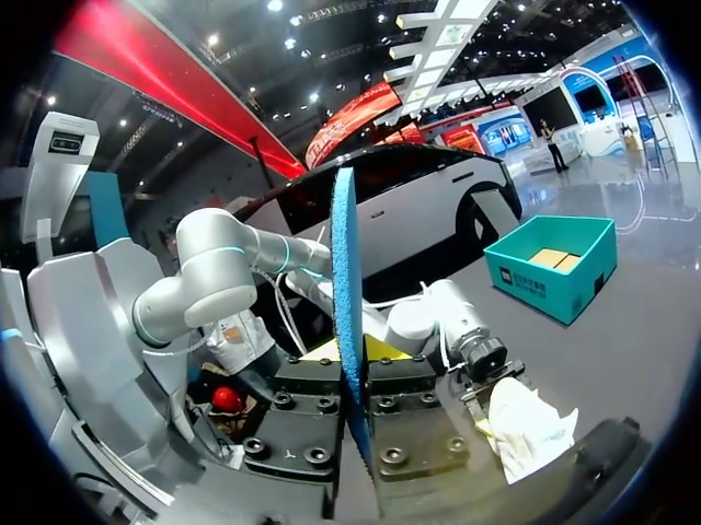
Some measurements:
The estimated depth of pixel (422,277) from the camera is 2701mm.
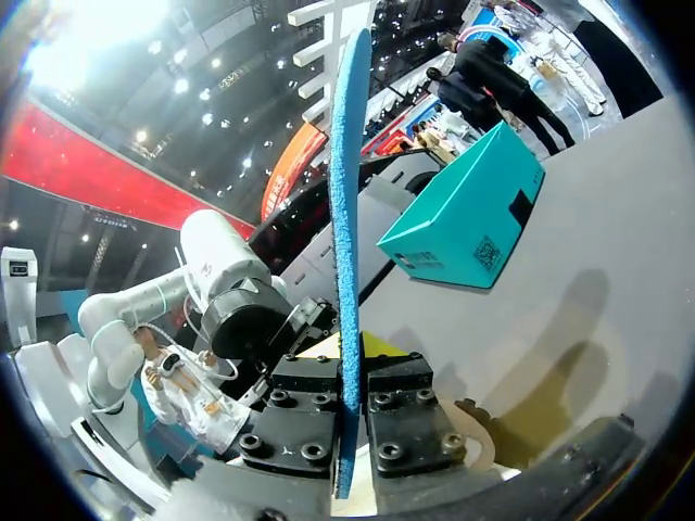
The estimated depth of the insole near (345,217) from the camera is 77mm.
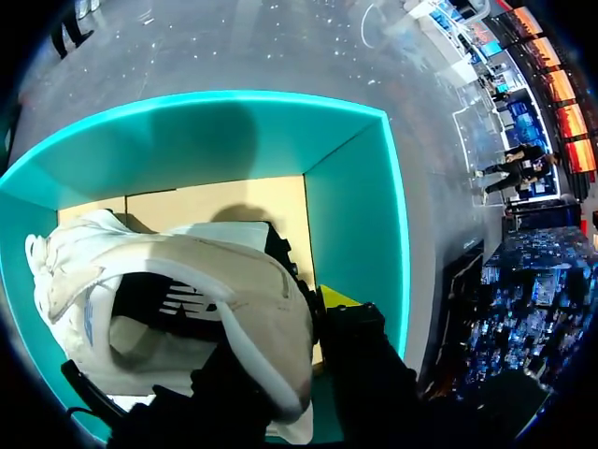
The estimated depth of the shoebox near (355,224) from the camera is 146mm.
